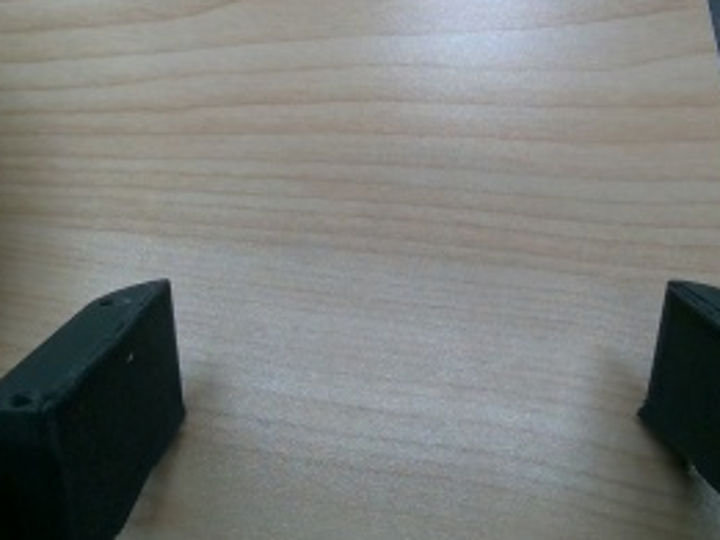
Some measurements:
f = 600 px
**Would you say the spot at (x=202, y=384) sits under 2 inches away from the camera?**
Nope

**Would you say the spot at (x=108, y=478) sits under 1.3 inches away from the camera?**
Nope

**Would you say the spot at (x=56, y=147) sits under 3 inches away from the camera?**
Nope

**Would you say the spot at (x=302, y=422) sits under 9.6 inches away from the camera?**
Yep

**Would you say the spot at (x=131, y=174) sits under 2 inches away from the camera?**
Nope

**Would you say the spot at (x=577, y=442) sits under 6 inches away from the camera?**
Yep

